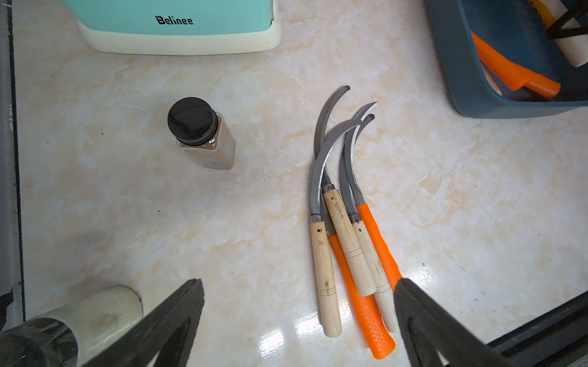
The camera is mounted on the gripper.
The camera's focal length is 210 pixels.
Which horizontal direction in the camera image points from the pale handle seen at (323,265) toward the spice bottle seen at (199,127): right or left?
left
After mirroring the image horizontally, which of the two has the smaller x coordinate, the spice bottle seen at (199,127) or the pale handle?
the pale handle
